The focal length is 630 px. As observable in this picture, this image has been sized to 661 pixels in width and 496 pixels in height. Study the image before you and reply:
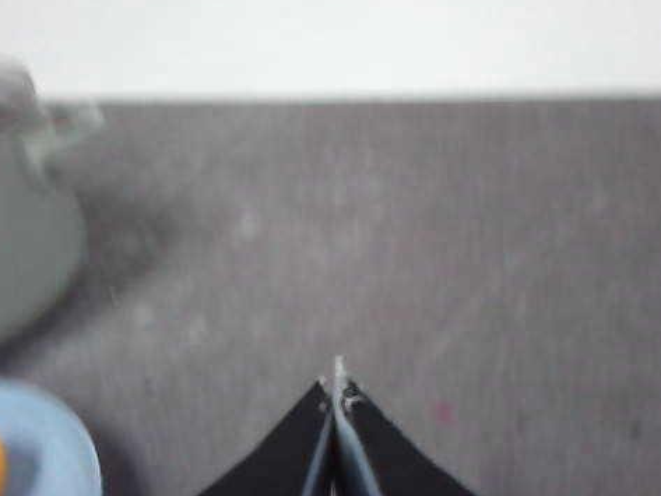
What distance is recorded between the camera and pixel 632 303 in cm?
38.0

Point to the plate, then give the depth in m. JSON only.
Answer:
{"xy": [52, 450], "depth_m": 0.296}

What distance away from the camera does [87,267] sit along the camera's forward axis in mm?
459

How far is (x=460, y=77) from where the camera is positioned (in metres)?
0.74

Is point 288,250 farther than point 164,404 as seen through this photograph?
Yes

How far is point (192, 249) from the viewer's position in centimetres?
47.3

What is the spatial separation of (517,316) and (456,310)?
3.6cm

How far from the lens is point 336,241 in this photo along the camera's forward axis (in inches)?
18.49

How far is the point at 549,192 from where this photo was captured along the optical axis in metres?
0.51

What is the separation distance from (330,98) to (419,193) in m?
0.29

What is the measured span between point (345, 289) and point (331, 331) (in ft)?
0.15

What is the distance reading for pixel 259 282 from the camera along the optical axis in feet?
1.41

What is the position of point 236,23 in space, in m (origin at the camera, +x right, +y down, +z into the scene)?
(-0.109, -0.262, 0.750)

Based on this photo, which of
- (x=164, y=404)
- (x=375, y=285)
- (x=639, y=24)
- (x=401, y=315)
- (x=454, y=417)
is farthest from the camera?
(x=639, y=24)

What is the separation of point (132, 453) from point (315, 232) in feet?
0.75

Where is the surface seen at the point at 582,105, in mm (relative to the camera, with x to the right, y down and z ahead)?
(273, -154, 691)

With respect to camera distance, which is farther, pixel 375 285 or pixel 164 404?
pixel 375 285

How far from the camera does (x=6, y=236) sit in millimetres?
340
